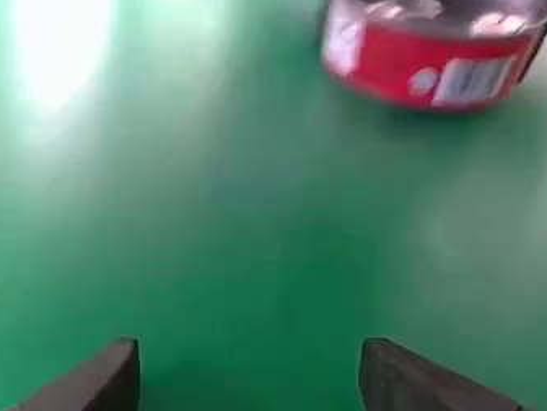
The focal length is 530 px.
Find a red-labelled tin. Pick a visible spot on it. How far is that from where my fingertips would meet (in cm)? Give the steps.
Where the fingertips would meet: at (252, 360), depth ≈ 11.0 cm
Red-labelled tin: at (432, 35), depth ≈ 19.5 cm
Forward = object depth − fingertip depth = 19.5 − 11.0 = 8.5 cm
Right of the fingertips ≈ 7.5 cm
Down from the fingertips ≈ -10.6 cm
Total distance = √(forward² + right² + down²) = √(8.5² + 7.5² + (-10.6)²) = 15.5 cm
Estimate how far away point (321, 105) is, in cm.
21.2
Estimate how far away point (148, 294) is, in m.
0.134
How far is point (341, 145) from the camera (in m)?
0.192
